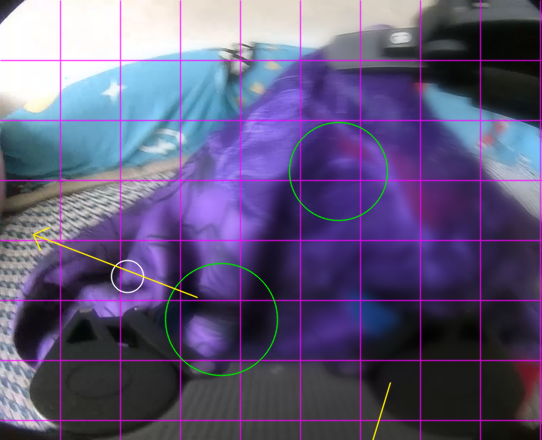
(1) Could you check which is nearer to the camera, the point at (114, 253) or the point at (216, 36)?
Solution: The point at (114, 253) is closest.
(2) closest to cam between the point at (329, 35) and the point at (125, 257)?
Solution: The point at (125, 257) is closer.
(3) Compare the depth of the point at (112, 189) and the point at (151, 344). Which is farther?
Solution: The point at (112, 189) lies farther out.
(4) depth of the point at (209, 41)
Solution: Close to 0.343 m.
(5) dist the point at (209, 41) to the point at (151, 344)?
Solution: I get 0.469 m.
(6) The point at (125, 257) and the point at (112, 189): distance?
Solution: 0.185 m
